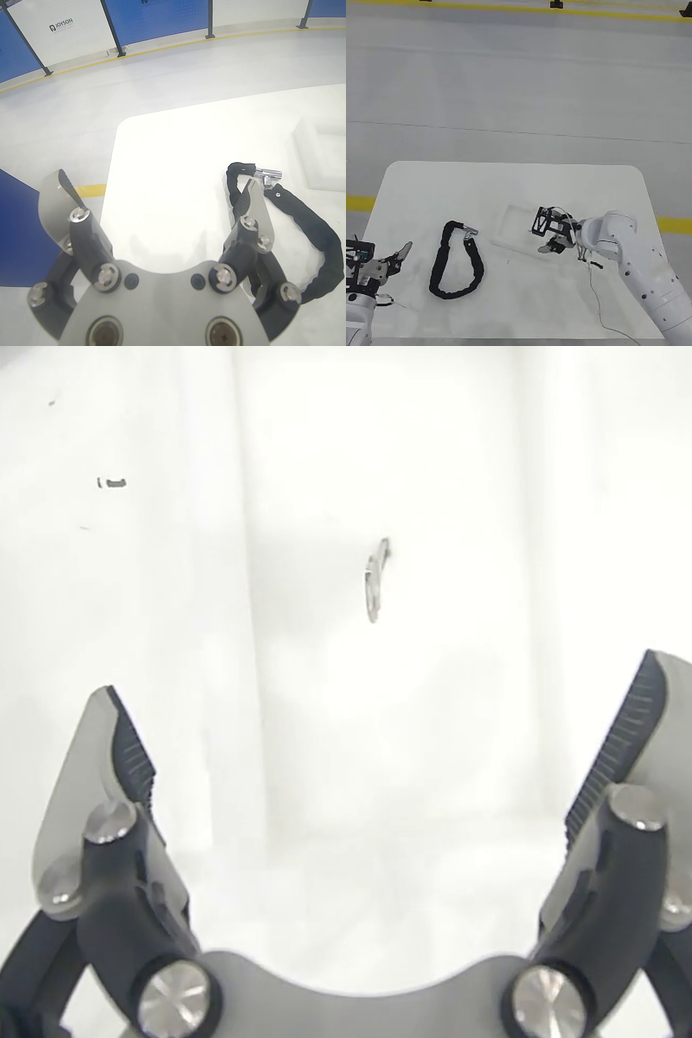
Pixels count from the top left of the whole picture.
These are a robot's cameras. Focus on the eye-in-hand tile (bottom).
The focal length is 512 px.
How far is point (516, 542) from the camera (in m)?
0.22
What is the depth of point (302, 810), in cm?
21.8
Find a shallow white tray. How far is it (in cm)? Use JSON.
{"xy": [194, 444], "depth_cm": 21.3}
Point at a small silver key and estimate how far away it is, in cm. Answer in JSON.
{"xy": [377, 583], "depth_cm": 21.6}
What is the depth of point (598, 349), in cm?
23.2
